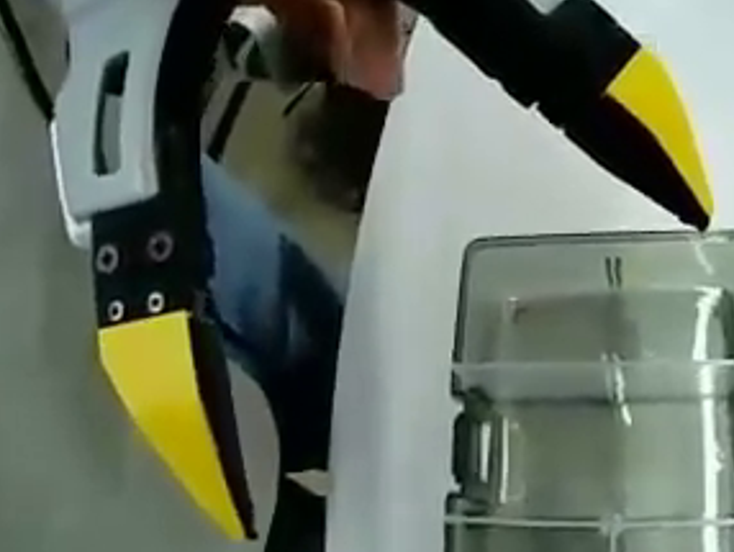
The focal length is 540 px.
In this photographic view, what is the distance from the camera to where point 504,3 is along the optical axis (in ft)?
0.366

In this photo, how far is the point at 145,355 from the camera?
0.105 m

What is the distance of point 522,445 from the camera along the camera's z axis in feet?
0.697

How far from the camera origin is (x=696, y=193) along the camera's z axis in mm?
114

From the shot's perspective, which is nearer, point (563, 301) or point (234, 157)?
point (563, 301)

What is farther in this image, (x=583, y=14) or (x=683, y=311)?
(x=683, y=311)

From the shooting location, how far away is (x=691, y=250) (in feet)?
0.586

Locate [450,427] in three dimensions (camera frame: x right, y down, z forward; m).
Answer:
(0.035, 0.066, 0.231)

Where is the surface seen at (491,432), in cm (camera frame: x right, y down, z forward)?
(5.2, 6.7, 22.0)

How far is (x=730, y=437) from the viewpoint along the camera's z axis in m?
0.172

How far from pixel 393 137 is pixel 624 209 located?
0.148 metres

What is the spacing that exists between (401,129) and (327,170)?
1.001 m

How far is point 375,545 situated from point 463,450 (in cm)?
7.7

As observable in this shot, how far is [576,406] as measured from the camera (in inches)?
8.19

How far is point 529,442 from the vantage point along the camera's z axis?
21.1 cm

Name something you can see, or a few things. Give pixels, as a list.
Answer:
- clear plastic box [617, 437]

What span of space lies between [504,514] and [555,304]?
0.096 m

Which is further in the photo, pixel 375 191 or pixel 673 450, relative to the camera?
pixel 375 191
